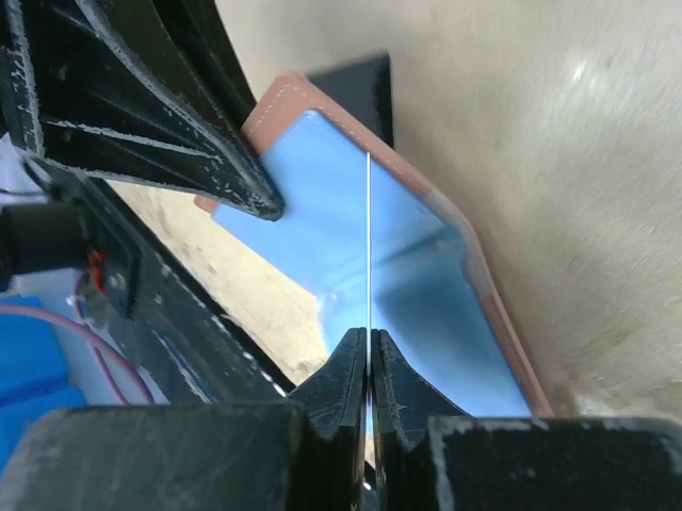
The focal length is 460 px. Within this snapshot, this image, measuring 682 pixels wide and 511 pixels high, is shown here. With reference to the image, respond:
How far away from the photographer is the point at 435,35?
173mm

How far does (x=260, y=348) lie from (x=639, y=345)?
0.219 metres

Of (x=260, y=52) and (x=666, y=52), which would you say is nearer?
(x=666, y=52)

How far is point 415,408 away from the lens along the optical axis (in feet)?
0.264

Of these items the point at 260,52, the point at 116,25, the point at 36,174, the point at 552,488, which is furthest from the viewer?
the point at 36,174

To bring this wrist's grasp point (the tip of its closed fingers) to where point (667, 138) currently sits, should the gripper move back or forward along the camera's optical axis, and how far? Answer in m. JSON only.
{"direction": "back", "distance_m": 0.023}

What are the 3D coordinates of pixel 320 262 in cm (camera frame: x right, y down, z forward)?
(-0.8, 0.3, 18.3)

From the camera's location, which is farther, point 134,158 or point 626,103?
point 134,158

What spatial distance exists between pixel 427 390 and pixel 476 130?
110 millimetres

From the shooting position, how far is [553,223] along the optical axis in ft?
0.497

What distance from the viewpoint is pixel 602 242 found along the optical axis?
0.141 meters

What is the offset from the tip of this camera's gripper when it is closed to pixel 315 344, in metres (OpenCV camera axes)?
(-0.023, 0.020, 0.105)

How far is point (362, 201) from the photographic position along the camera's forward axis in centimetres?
15.3

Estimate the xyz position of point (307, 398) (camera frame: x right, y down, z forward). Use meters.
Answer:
(-0.006, 0.027, 0.086)

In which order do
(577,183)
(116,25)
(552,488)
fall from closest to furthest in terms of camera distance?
(552,488)
(116,25)
(577,183)

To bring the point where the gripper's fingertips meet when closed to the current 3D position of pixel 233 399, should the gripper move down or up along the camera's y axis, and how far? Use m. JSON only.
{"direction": "down", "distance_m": 0.069}

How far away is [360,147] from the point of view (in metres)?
0.142

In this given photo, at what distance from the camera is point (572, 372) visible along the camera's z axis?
15.4cm

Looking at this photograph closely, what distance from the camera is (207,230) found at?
1.031ft

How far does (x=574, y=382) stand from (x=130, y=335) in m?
0.379

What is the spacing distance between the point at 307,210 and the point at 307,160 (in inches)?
0.82

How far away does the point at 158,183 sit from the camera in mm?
170

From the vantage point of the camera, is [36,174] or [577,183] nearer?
[577,183]

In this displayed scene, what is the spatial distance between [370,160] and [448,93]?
0.055 metres

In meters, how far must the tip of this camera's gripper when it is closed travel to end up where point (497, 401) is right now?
0.051

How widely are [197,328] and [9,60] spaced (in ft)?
0.790

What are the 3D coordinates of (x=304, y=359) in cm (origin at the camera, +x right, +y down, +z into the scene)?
(-2.0, 5.8, 26.2)
